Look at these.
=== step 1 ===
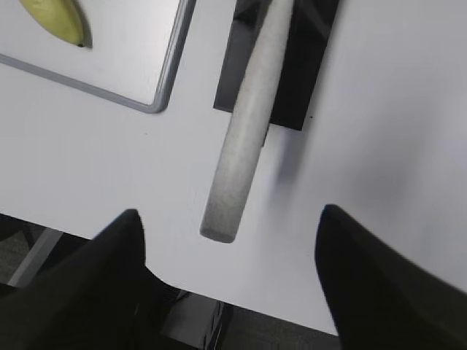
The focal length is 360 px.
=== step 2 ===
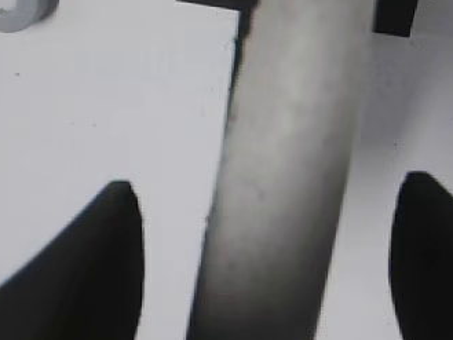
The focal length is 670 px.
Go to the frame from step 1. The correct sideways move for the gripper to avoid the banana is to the right.
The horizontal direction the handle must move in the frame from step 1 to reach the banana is left.
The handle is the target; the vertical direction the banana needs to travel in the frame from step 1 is down.
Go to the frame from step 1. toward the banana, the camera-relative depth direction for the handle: farther
